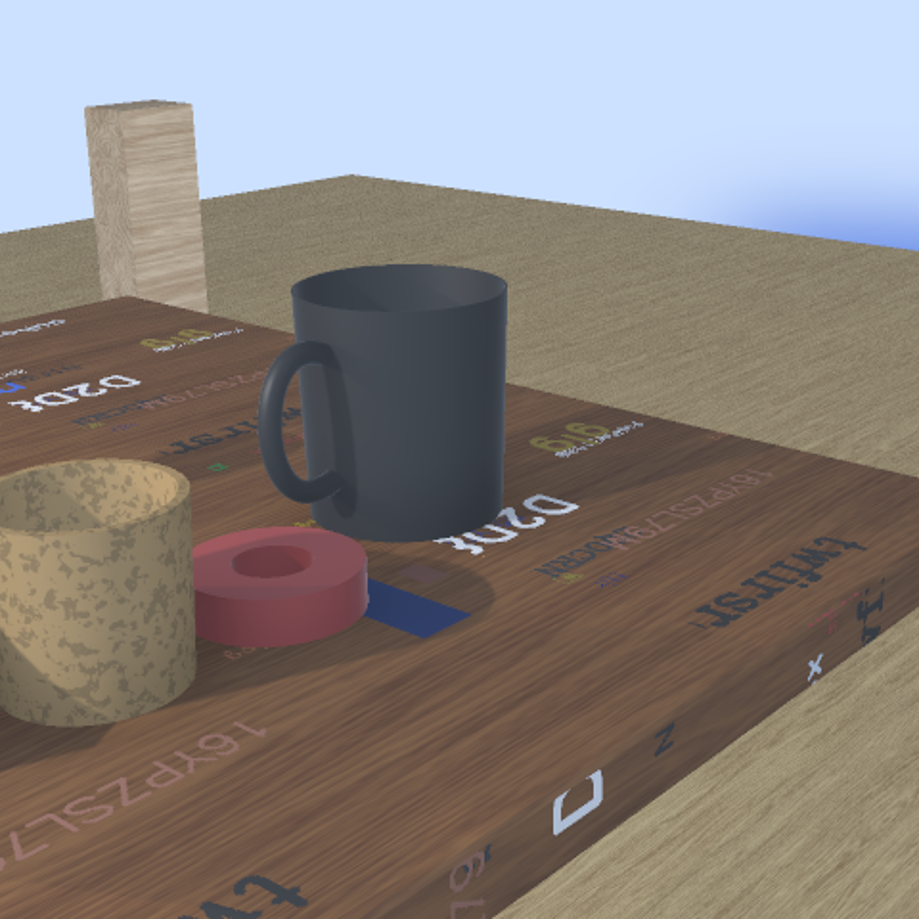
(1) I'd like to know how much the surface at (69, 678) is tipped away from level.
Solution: about 87 degrees
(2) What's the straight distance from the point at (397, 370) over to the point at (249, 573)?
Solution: about 10 cm
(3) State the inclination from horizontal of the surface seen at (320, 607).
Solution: about 90 degrees
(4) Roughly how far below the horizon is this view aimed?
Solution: about 19 degrees
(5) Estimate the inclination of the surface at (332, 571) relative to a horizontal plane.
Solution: about 0 degrees
